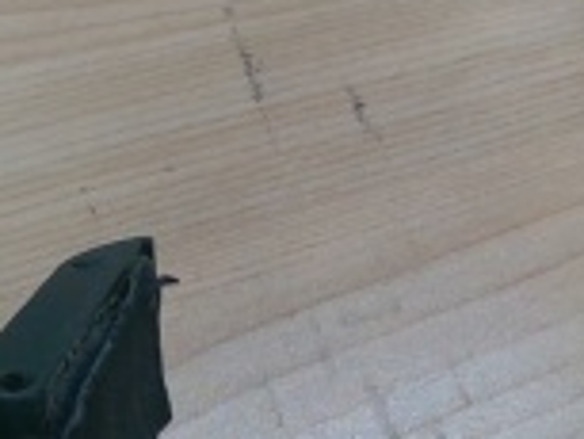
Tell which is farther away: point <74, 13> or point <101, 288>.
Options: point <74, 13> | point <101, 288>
point <74, 13>
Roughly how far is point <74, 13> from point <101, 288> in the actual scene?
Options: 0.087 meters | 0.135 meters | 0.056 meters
0.135 meters
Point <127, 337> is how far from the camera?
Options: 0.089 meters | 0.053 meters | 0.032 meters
0.089 meters
